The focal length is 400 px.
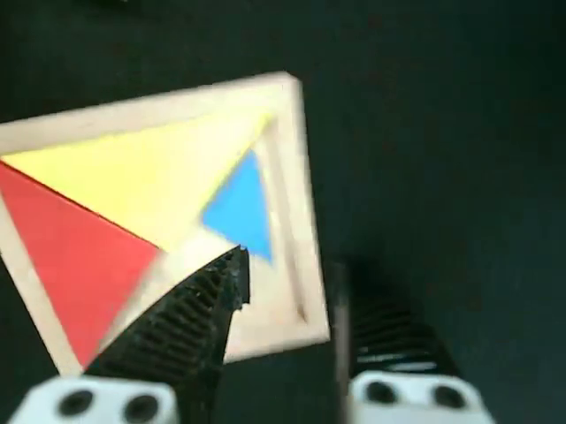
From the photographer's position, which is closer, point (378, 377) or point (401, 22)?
point (378, 377)

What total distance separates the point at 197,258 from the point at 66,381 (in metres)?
0.098

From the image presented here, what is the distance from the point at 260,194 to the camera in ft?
0.548

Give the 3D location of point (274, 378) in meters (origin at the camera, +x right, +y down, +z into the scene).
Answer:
(-0.002, 0.088, 0.205)

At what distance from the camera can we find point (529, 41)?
0.168m

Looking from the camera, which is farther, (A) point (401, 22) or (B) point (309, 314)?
(B) point (309, 314)

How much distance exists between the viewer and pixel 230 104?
0.152 m

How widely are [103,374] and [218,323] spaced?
0.092 ft

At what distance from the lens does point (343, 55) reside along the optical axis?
0.511 feet

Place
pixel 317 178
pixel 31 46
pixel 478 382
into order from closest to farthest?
pixel 31 46, pixel 317 178, pixel 478 382

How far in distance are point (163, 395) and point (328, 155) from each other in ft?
0.388

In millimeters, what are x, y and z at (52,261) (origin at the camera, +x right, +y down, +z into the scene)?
(-90, 22, 162)

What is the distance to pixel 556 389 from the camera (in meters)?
0.241

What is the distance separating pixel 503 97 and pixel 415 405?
0.149 meters

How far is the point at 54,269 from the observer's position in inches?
6.42

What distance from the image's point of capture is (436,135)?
0.571 feet

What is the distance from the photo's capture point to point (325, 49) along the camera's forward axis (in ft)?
0.505

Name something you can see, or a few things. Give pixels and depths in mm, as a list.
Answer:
- blue triangle (240, 208): 168 mm
